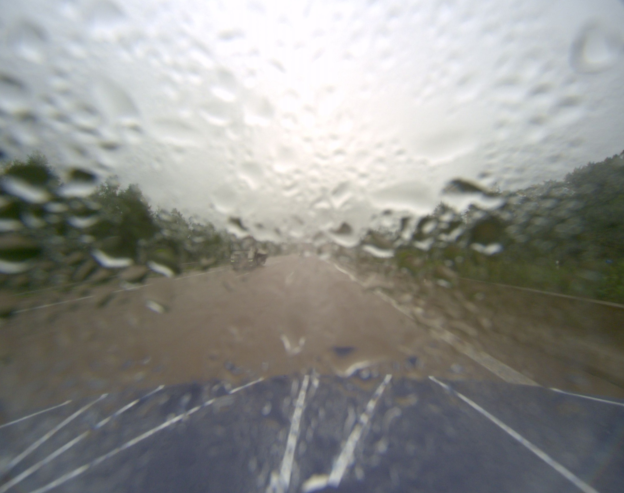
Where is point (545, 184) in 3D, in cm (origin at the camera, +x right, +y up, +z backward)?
(5935, 1559, -6344)

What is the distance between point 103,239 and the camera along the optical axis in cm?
2922

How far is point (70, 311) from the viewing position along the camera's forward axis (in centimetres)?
737

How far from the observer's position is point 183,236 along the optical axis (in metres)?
47.9

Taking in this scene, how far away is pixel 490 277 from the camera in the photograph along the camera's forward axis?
540cm

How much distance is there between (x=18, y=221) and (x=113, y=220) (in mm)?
13462

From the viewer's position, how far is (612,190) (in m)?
39.9

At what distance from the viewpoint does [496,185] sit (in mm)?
73663

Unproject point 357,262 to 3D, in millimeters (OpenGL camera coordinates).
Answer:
(3414, -1241, -18500)

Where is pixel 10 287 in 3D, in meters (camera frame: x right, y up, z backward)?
(-26.26, -3.55, -20.42)

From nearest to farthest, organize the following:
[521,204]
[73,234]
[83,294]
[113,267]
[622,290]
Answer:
[622,290] → [83,294] → [73,234] → [113,267] → [521,204]

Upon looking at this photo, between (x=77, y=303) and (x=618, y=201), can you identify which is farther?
(x=618, y=201)

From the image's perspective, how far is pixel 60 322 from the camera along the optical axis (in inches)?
244

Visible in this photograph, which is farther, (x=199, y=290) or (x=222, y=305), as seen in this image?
(x=199, y=290)

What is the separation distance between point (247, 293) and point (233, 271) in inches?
488

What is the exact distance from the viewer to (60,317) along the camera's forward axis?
6825 millimetres

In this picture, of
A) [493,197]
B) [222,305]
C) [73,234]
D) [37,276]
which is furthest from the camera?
[493,197]

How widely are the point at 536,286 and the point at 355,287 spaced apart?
6325 mm

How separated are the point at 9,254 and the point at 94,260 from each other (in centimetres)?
933

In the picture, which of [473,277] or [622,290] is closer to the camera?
[622,290]

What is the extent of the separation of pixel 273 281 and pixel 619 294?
12053mm

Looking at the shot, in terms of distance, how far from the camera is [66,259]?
88.6 ft

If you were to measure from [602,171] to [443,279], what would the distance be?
208ft
